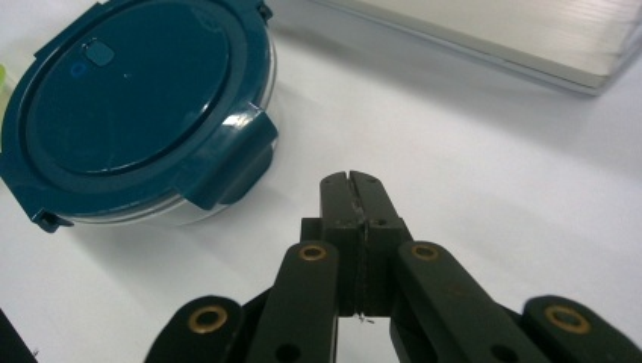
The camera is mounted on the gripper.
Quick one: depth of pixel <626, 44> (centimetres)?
The depth is 18.1cm.
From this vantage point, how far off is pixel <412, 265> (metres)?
Pixel <412, 265> sits about 0.068m away.
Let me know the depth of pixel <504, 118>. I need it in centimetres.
About 19.4cm.
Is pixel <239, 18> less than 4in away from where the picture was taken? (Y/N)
N
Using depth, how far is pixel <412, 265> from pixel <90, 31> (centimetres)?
Estimated: 22.2cm.
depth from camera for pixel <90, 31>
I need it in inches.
Its depth is about 7.5in.
